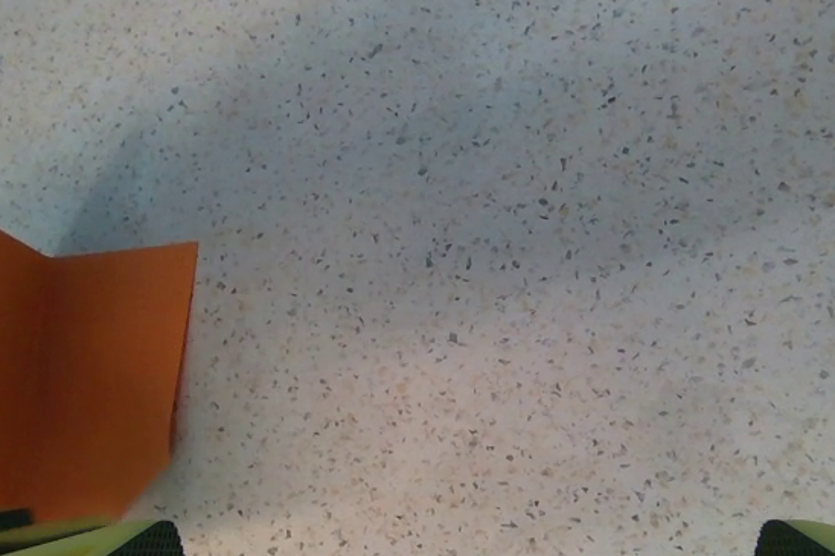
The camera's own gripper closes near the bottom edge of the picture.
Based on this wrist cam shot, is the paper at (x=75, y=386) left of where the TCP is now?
yep

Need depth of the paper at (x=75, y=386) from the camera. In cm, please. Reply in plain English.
The paper at (x=75, y=386) appears at a camera distance of 28.1cm.

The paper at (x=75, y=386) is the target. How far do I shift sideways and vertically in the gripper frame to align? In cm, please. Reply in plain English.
To line the gripper up with the paper at (x=75, y=386) in its own frame, it should move 18.5cm to the left and 7.6cm down.

